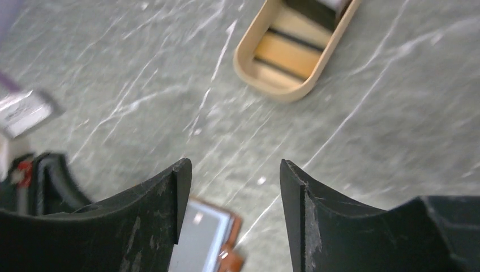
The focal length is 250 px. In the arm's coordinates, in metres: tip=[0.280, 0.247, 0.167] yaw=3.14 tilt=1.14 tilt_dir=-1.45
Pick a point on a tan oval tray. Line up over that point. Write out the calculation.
Tan oval tray: pixel (287, 45)
Spot straight below the gripper: (276, 182)
Gap right in the image ≈ 0.024 m
Gap up in the image ≈ 0.176 m
Image right, in the arm's axes = (cos(yaw), sin(yaw)) = (cos(3.14), sin(3.14)) = (-1.000, 0.002)
Image up, in the arm's axes = (-sin(yaw), cos(yaw)) = (-0.002, -1.000)
Move = gap right × image right + gap up × image up = 0.024 × (-1.000, 0.002) + 0.176 × (-0.002, -1.000) = (-0.024, -0.176) m
Goal = tip + move = (0.280, 0.247) + (-0.024, -0.176) = (0.256, 0.071) m
Distance to move = √((-0.024)² + (-0.176)²) = 0.178 m
Lined up already (within 0.02 m)? 0.178 ≥ 0.02, so no
